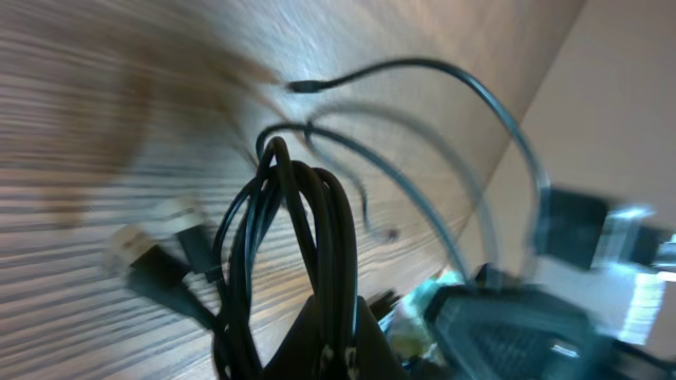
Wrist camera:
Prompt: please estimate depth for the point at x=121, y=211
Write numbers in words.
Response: fourteen centimetres

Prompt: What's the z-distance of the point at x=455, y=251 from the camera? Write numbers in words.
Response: ninety-one centimetres

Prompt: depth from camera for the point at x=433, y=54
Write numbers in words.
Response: twenty-nine centimetres

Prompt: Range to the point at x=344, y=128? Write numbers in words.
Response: twenty-four centimetres

